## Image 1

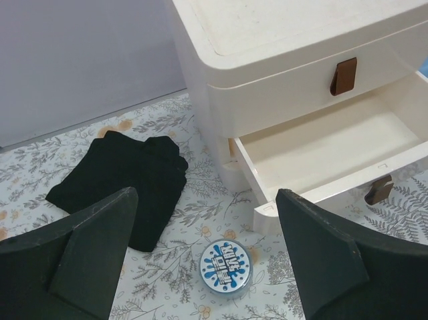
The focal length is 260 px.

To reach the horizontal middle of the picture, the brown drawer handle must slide left.
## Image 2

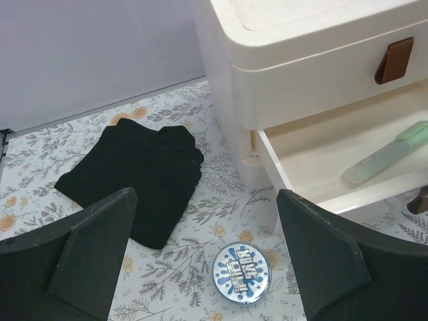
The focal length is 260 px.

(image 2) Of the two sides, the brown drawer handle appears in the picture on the right.
